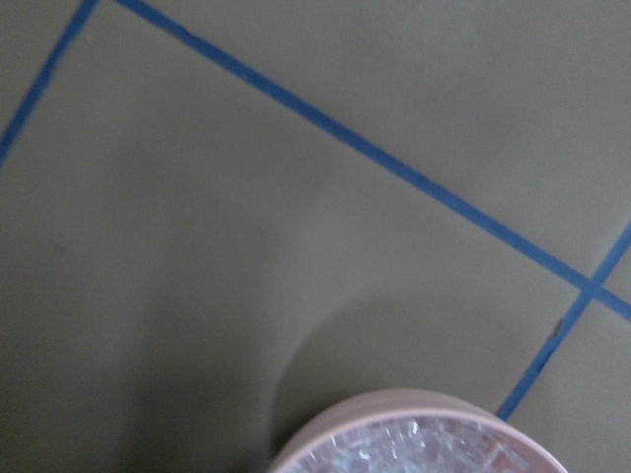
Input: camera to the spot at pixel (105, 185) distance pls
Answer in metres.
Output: 0.315
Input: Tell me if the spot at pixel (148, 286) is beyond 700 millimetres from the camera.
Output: Nope.
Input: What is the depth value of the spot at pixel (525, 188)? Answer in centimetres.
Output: 32.0
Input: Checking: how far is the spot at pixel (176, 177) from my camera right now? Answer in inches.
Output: 12.4
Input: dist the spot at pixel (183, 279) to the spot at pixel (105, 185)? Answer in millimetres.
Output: 84
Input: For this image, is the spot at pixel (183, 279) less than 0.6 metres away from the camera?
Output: Yep.
